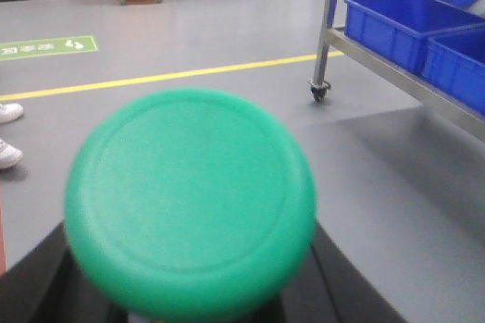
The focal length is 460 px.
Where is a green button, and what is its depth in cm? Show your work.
Pixel: (188, 204)
Opposite edges: (72, 166), (309, 245)
Span in pixels = sqrt((309 - 72)^2 + (245 - 166)^2) = 250 px
Physical span: about 4.3 cm
Depth = focal length * physical span / span in pixels = 460 * 4.3 / 250 = 7.9 cm
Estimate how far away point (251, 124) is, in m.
0.09
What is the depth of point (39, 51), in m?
2.89
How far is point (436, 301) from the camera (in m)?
1.32
